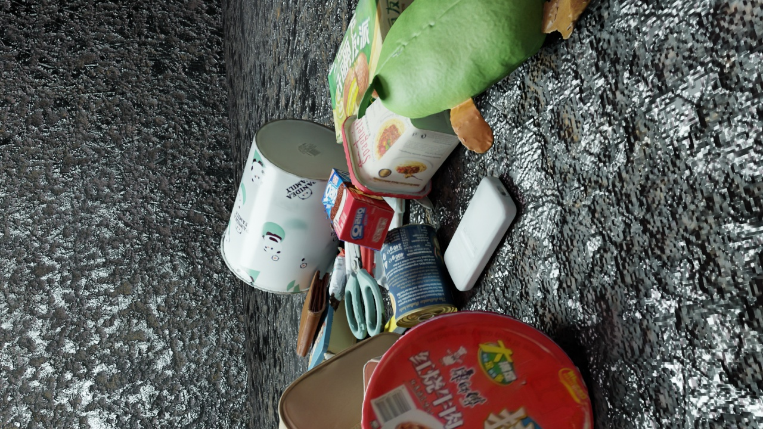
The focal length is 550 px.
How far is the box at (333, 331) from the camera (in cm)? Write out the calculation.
Edge pixels: (333, 302), (308, 370)
True size ≈ 12.4 cm
Size in the image = √((333 - 308)² + (370 - 302)²) = 72 px
Depth = focal length × true size / size in the image = 550 × 12.4 / 72 = 94.7 cm
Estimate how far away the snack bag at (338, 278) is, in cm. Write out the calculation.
Edge pixels: (343, 248), (333, 308)
True size ≈ 10.1 cm
Size in the image = √((343 - 333)² + (308 - 248)²) = 61 px
Depth = focal length × true size / size in the image = 550 × 10.1 / 61 = 91.1 cm
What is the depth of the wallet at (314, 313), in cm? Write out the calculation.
Edge pixels: (326, 273), (299, 356)
True size ≈ 15.3 cm
Size in the image = √((326 - 299)² + (356 - 273)²) = 87 px
Depth = focal length × true size / size in the image = 550 × 15.3 / 87 = 96.7 cm
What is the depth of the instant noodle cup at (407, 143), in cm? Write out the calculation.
Edge pixels: (343, 142), (459, 142)
True size ≈ 14.0 cm
Size in the image = 459 - 343 = 116 px
Depth = focal length × true size / size in the image = 550 × 14.0 / 116 = 66.4 cm
